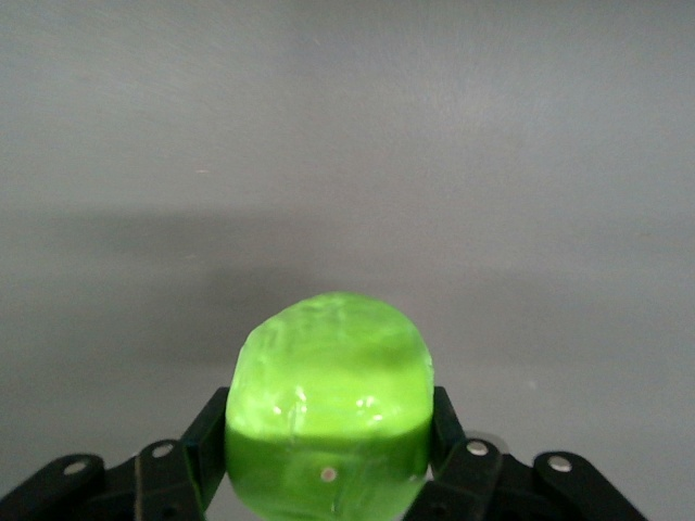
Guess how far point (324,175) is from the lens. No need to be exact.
about 288 mm
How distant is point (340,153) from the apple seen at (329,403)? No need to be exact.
about 202 mm
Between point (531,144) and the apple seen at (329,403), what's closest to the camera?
the apple seen at (329,403)
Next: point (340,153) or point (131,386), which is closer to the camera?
point (340,153)
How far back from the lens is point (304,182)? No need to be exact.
about 289 mm
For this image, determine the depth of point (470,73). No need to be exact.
about 272 mm
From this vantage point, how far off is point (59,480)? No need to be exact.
about 99 mm
